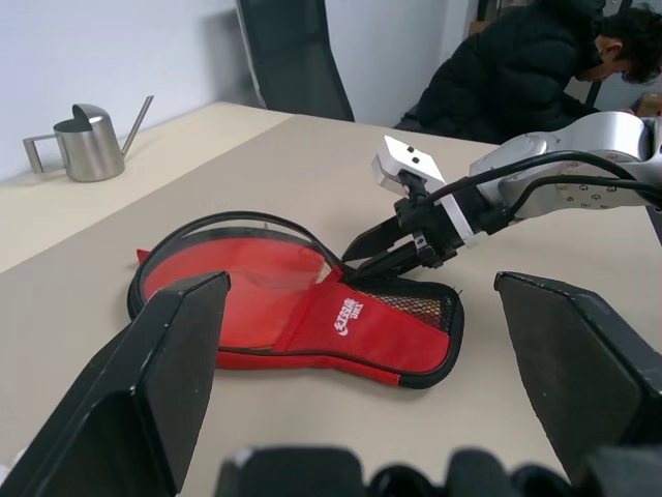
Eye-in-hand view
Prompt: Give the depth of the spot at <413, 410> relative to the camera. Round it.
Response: ~0.29 m

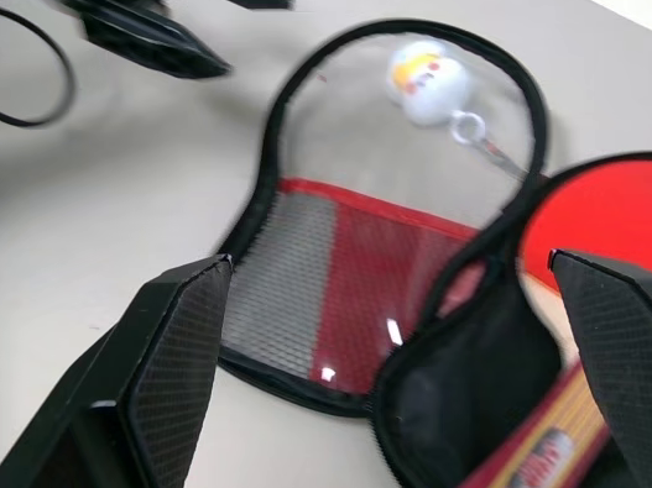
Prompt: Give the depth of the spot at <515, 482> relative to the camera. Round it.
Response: ~0.19 m

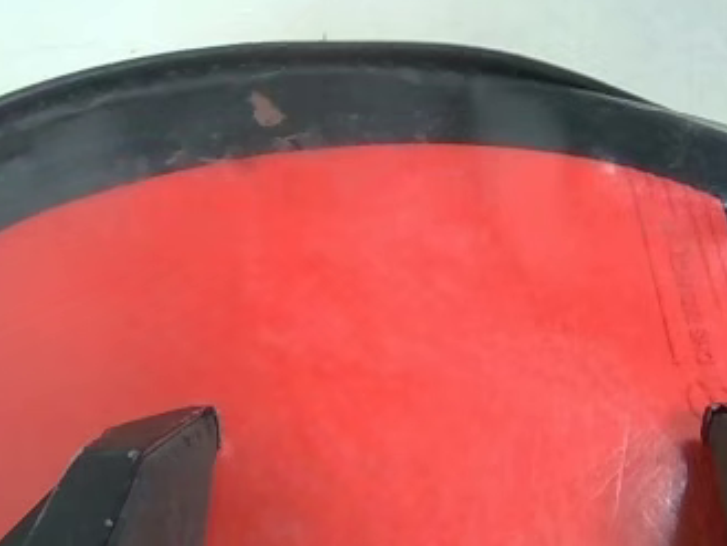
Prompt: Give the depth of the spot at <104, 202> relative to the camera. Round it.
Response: ~0.13 m

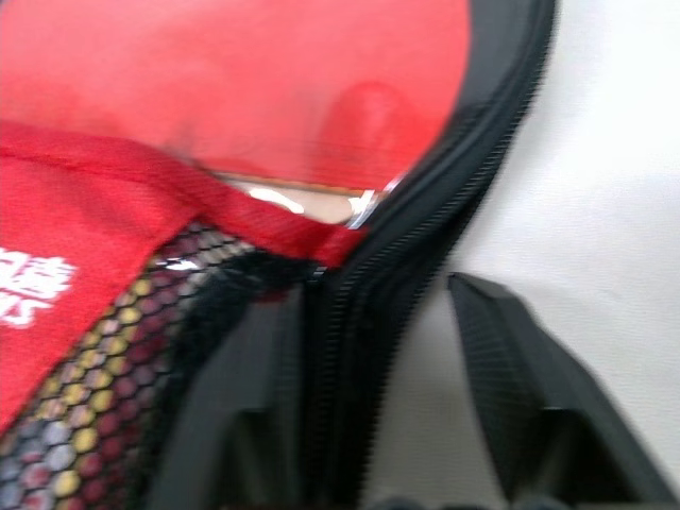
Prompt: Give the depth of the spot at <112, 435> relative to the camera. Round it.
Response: ~0.07 m

